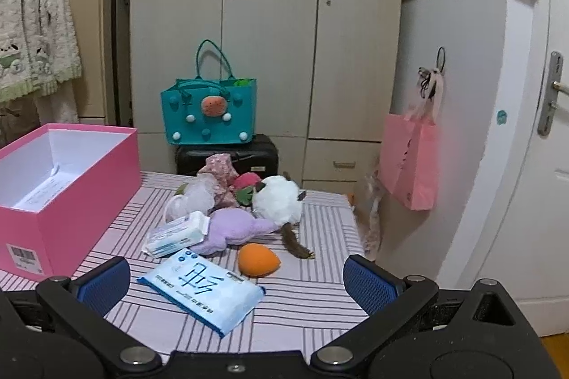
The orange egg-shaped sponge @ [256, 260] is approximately 4.9 centimeters in width.
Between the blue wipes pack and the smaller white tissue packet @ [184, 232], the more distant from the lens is the smaller white tissue packet.
